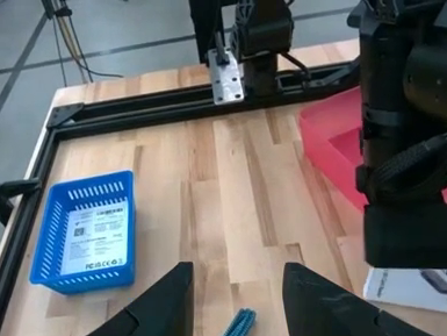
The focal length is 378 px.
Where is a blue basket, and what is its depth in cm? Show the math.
Position in the image: (87, 230)
Endpoints: (37, 232), (135, 232)
Size in pixels = 135 - 37 = 98 px
Actual size: about 12.1 cm
Depth = focal length * actual size / size in pixels = 378 * 12.1 / 98 = 46.7 cm
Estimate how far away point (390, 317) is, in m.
0.070
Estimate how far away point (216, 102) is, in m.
0.634
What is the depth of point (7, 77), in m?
2.851
